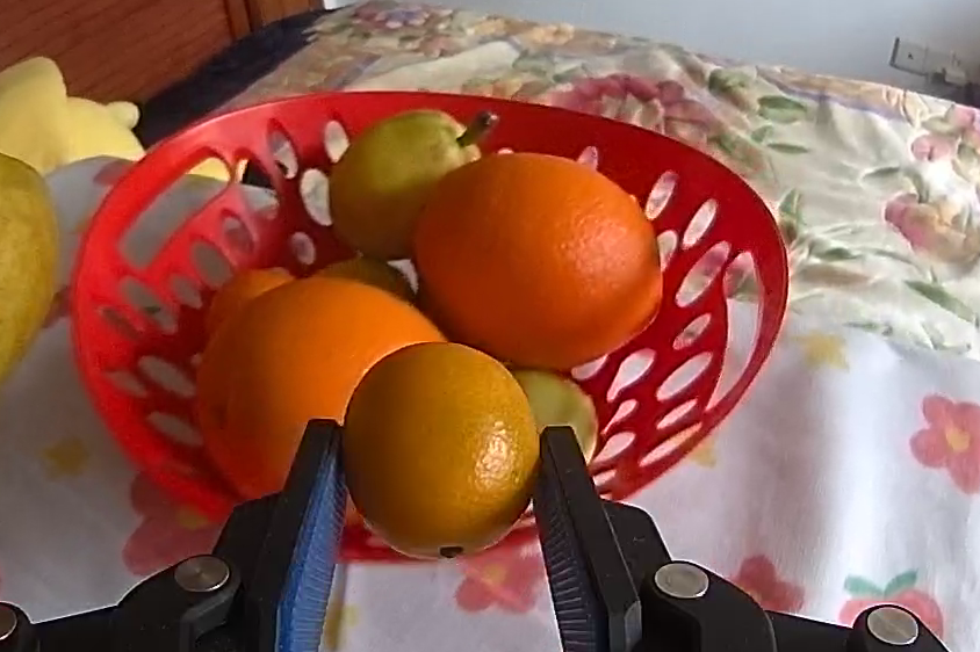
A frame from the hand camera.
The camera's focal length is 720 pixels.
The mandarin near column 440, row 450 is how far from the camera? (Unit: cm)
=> 10.3
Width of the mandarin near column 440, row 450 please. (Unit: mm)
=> 31
